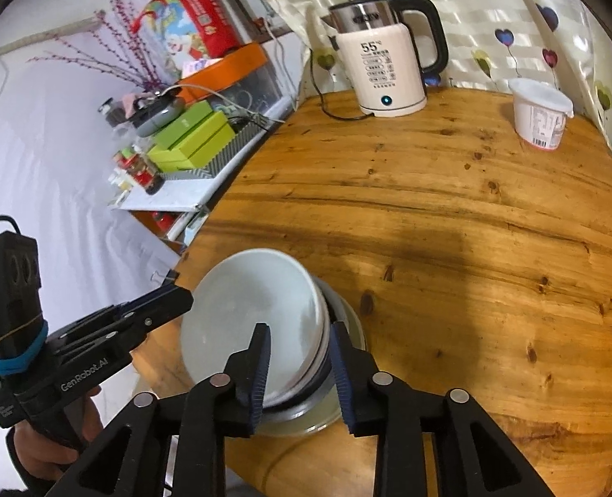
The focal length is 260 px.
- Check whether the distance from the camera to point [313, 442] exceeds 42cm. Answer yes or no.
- no
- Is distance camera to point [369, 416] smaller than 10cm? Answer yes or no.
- yes
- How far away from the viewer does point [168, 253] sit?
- 117.9cm
